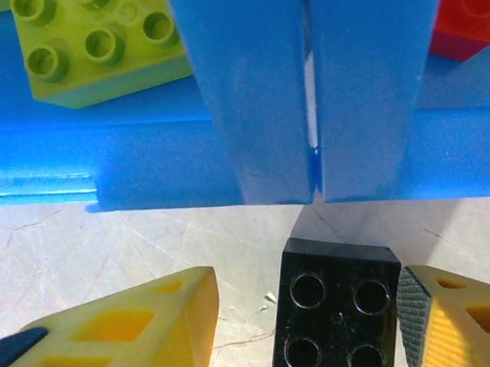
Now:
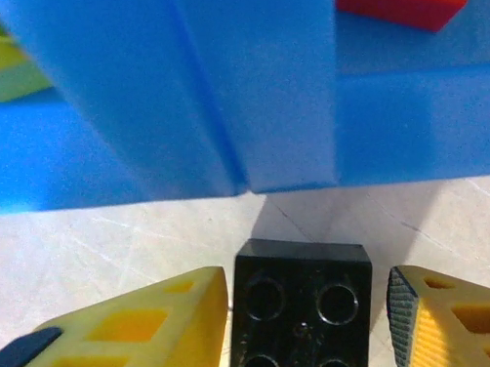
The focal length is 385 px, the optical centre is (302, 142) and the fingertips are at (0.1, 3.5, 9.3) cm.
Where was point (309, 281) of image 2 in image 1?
[346, 277]
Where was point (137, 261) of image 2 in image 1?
[188, 252]
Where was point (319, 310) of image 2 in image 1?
[355, 302]
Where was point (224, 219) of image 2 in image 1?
[268, 219]
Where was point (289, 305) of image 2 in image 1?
[328, 297]
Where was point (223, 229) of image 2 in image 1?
[266, 228]
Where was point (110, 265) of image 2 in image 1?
[164, 255]
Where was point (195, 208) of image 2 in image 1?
[242, 209]
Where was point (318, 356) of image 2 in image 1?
[352, 342]
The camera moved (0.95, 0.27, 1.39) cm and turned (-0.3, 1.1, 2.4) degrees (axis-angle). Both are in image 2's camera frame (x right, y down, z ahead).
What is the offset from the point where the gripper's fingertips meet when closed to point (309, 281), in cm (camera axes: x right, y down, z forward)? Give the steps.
Same point in image 1: (346, 277)
Lens distortion: small
With the camera's turn undone = (346, 277) rotated by (0.3, -1.1, -2.4) degrees = (344, 273)
Parallax in x = 344 − 309 = 35 px
Pixels from centre = 344 − 302 = 42 px
Depth = (focal length × move right − pixels from centre × move ahead) / parallax = (385 × 0.95 − 42 × 1.39) / 35 = (365.75 − 58.38) / 35 = 307.37 / 35 = 8.8 cm
Right of the camera = (x − centre x) × depth / focal length = (309 − 302) × 8.8 / 385 = 0.2 cm
Down from the camera = (y − centre y) × depth / focal length = (281 − 142) × 8.8 / 385 = 3.2 cm
From the fingertips = (right, down, depth) − fingertips = (0.2, 3.2, 8.8) − (0.1, 3.5, 9.3) = (0.1, -0.3, -0.5) cm
Between the fingers? yes
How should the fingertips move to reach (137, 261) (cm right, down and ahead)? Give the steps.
Same point in image 1: (188, 252)
Lens distortion: small
With the camera's turn undone = (188, 252) rotated by (0.3, -1.1, -2.4) degrees = (185, 255)
Parallax in x = 185 − 137 = 48 px
Pixels from centre = 185 − 302 = -117 px
Depth = (focal length × move right − pixels from centre × move ahead) / parallax = (385 × 0.95 − (-117) × 1.39) / 48 = (365.75 − (-162.63)) / 48 = 528.38 / 48 = 11.0 cm
Right of the camera = (x − centre x) × depth / focal length = (137 − 302) × 11.0 / 385 = -4.7 cm
Down from the camera = (y − centre y) × depth / focal length = (261 − 142) × 11.0 / 385 = 3.4 cm
From the fingertips = (right, down, depth) − fingertips = (-4.7, 3.4, 11.0) − (0.1, 3.5, 9.3) = (-4.8, -0.1, 1.7) cm
Between the fingers? no
